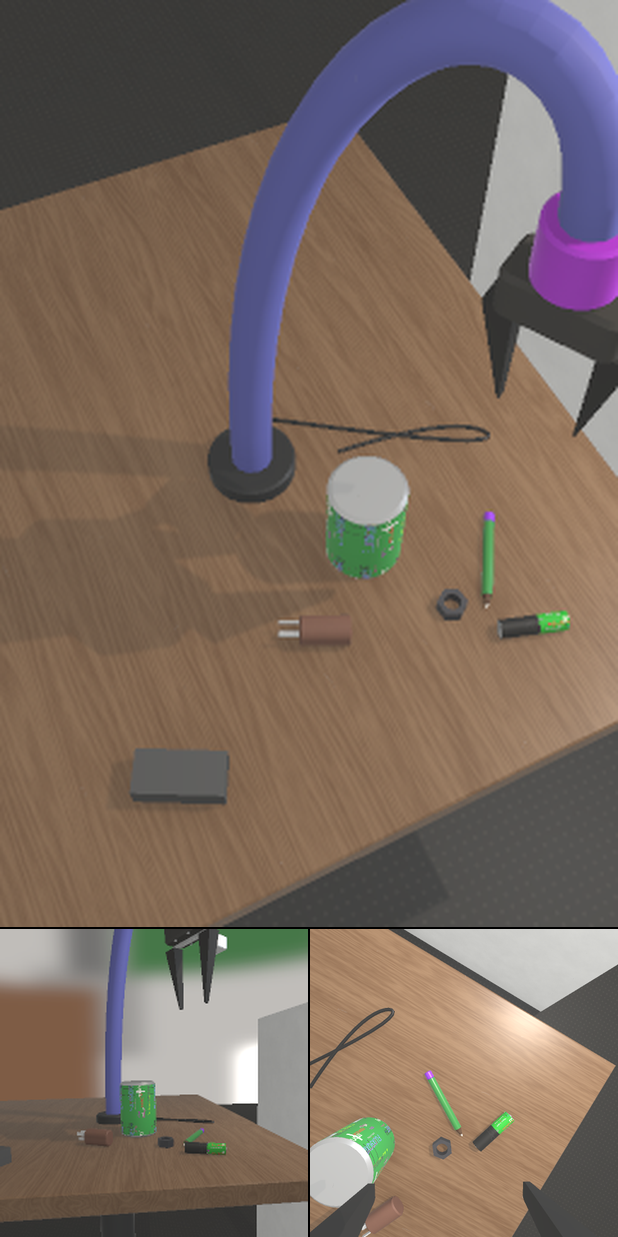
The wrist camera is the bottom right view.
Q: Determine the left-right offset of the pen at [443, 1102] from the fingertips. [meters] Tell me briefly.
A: 0.007 m left to line up with the pen at [443, 1102].
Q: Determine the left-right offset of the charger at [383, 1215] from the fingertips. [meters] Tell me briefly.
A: 0.090 m left to line up with the charger at [383, 1215].
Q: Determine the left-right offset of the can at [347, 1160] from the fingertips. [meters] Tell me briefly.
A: 0.103 m left to line up with the can at [347, 1160].
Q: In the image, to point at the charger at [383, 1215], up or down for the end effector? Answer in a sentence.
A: Move down in the image.
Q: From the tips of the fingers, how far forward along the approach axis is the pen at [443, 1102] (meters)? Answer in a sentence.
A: That'd be 0.239 m.
